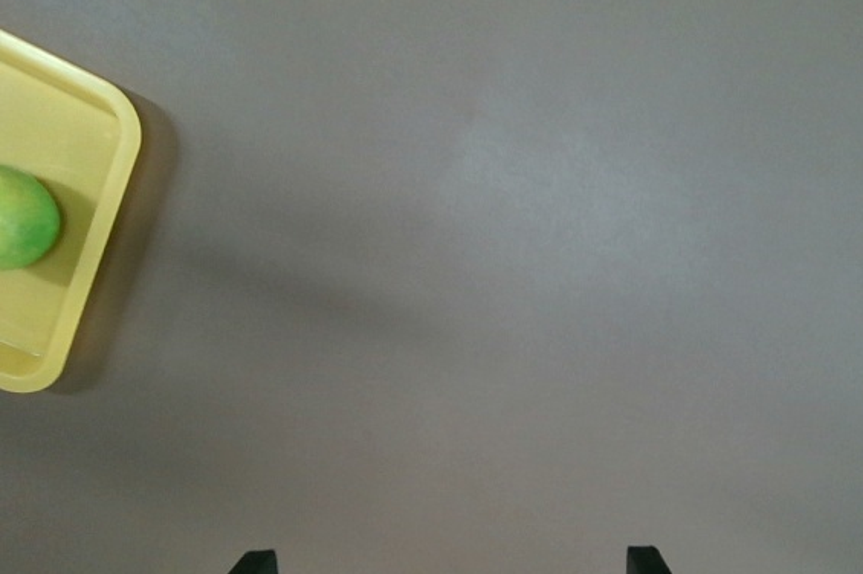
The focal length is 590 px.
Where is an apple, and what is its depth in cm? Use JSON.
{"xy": [23, 216], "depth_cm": 41.9}
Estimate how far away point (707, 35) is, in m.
0.47
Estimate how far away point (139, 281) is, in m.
0.49
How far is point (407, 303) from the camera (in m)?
0.51
